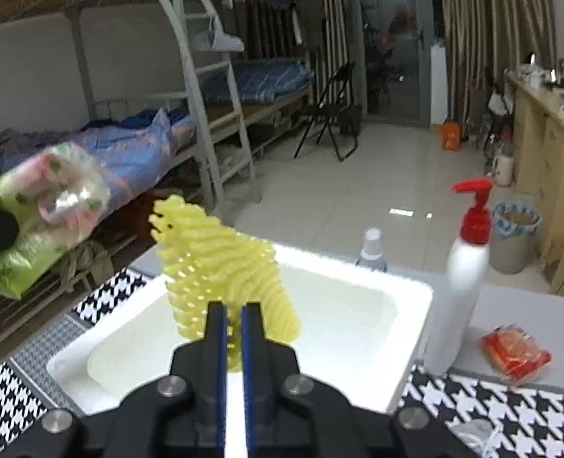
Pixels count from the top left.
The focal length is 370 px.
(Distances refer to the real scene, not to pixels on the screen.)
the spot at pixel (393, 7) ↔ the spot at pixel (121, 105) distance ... 9.1 ft
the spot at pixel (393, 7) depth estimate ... 10.4 ft
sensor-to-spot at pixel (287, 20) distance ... 11.3 ft
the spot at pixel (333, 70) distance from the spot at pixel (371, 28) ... 2.0 ft
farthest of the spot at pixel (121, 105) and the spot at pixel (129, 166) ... the spot at pixel (121, 105)
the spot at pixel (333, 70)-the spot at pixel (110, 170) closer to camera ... the spot at pixel (110, 170)
